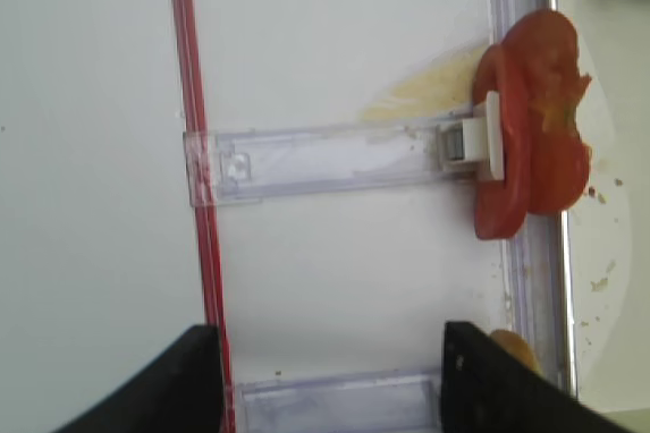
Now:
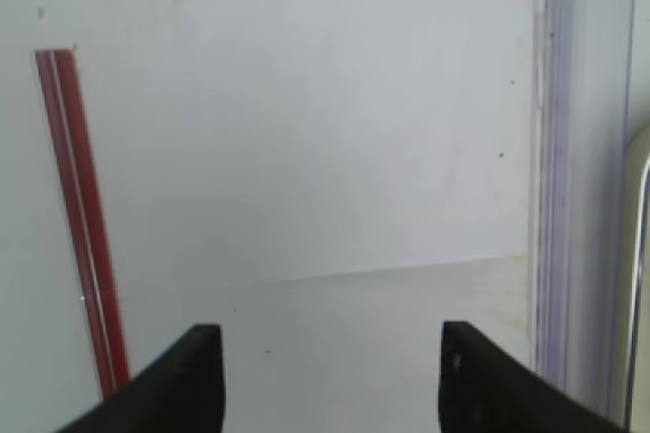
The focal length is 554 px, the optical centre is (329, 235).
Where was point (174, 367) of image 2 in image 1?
on the gripper
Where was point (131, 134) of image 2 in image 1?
out of view
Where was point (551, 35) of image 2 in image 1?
out of view
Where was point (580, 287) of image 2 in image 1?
out of view
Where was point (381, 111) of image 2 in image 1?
out of view
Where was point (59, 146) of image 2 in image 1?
out of view
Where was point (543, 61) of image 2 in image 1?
out of view
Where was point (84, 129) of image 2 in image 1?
out of view
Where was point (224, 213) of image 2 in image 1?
out of view
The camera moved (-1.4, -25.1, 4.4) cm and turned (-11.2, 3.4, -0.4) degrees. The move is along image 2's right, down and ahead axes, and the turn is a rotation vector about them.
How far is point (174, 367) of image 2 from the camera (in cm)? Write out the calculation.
Same point in image 1: it moves with the camera, so can't triangulate
Depth by eye ≈ 9.5 cm
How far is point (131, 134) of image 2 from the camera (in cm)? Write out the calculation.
Same point in image 1: out of view, so can't triangulate
Depth by eye ≈ 18.3 cm
